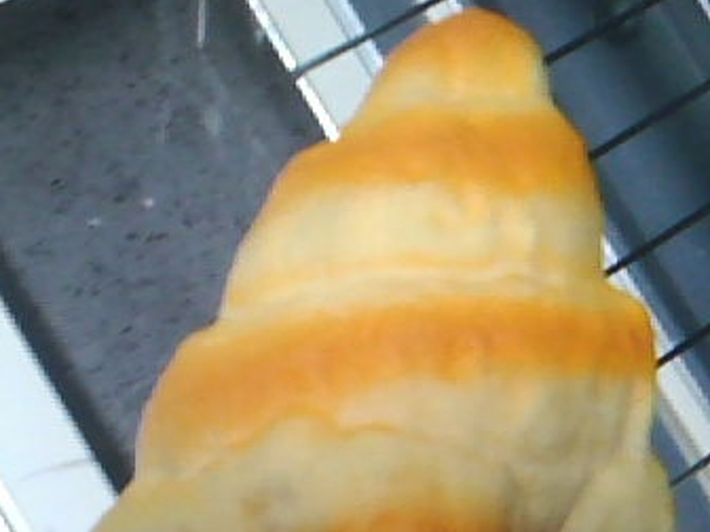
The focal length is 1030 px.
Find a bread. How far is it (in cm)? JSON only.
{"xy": [402, 433], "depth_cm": 10.2}
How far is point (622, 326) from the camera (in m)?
0.120
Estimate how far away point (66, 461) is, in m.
0.220
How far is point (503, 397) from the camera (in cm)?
10.6
